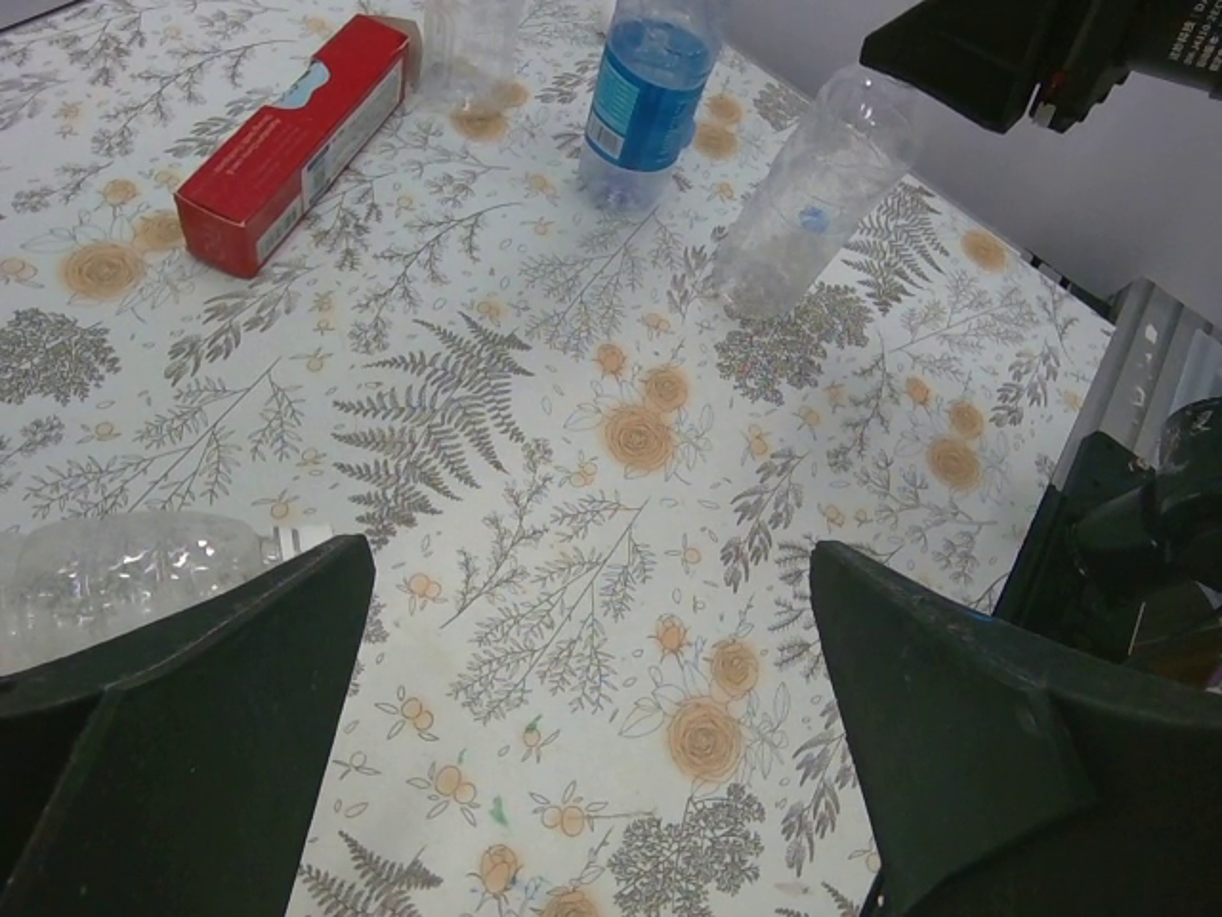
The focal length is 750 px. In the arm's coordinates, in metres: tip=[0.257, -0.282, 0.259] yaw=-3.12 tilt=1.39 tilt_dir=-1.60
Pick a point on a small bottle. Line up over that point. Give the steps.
Small bottle: at (663, 42)
Where the gripper would land: (466, 741)
Gap right in the picture: about 0.063 m
Gap up in the picture: about 0.343 m
Picture right, in the arm's axes = (cos(yaw), sin(yaw)) = (cos(-3.12), sin(-3.12)) = (-1.000, -0.022)
Picture up, in the arm's axes = (-sin(yaw), cos(yaw)) = (0.022, -1.000)
Move = gap right * picture right + gap up * picture up = 0.063 * (-1.000, -0.022) + 0.343 * (0.022, -1.000) = (-0.055, -0.344) m
New position = tip + move = (0.257, -0.282) + (-0.055, -0.344) = (0.202, -0.626) m
Distance to move = sqrt((-0.055)^2 + (-0.344)^2) = 0.348 m
Lined up already (within 0.02 m)? 0.348 >= 0.02, so no
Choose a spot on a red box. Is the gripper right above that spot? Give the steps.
Red box: at (270, 172)
Where the gripper would land: (466, 741)
Gap right in the picture: about -0.137 m
Gap up in the picture: about 0.281 m
Picture right, in the arm's axes = (cos(yaw), sin(yaw)) = (cos(-3.12), sin(-3.12)) = (-1.000, -0.022)
Picture up, in the arm's axes = (-sin(yaw), cos(yaw)) = (0.022, -1.000)
Move = gap right * picture right + gap up * picture up = -0.137 * (-1.000, -0.022) + 0.281 * (0.022, -1.000) = (0.143, -0.278) m
New position = tip + move = (0.257, -0.282) + (0.143, -0.278) = (0.400, -0.560) m
Distance to move = sqrt(0.143^2 + (-0.278)^2) = 0.313 m
Lined up (within 0.02 m)? 0.313 >= 0.02, so no
